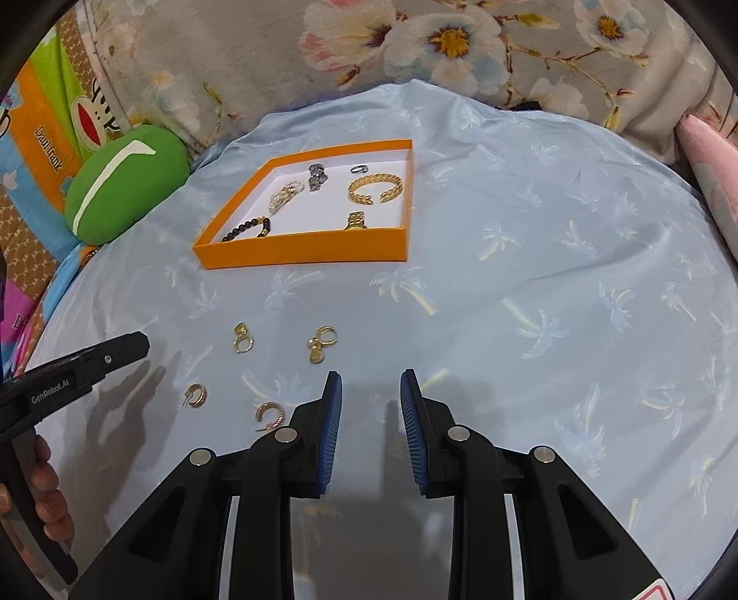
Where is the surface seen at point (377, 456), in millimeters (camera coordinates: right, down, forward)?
(4, 74, 131)

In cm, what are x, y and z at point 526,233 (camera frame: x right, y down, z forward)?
(13.8, -6.8, 22.1)

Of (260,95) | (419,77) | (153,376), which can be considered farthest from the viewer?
(260,95)

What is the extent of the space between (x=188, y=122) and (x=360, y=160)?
47.8 cm

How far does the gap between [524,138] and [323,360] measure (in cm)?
39.3

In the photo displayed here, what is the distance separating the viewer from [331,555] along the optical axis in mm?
99

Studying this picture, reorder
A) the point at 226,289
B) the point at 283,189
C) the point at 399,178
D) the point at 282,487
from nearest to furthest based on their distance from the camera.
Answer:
the point at 282,487, the point at 226,289, the point at 399,178, the point at 283,189

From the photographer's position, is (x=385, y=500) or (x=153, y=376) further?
(x=153, y=376)

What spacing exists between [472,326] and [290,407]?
121 mm

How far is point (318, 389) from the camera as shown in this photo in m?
0.161

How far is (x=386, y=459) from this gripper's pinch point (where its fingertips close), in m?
0.039

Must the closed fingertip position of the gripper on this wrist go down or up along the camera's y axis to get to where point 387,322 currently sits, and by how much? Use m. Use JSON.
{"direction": "up", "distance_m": 0.029}

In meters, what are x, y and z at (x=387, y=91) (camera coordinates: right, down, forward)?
(0.029, -0.374, 0.384)

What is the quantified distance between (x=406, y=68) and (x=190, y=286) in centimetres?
48.0

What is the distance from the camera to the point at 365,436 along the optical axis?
139 millimetres

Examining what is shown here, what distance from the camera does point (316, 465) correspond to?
69 millimetres

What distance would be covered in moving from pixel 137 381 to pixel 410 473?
0.230 metres

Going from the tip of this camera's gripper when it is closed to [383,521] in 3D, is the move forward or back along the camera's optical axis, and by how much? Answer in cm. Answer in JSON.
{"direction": "back", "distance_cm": 2.1}

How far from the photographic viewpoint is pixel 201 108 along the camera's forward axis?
1.406ft

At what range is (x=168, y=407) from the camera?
0.532ft

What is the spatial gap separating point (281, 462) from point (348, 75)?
0.565 metres

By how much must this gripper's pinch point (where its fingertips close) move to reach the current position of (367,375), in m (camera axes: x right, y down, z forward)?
(-0.003, 0.001, 0.033)

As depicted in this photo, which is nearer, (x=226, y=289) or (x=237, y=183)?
(x=226, y=289)

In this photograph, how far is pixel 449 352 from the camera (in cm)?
16.3

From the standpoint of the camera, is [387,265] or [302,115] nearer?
[387,265]

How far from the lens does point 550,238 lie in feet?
0.700

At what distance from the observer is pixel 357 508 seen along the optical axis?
0.115 meters
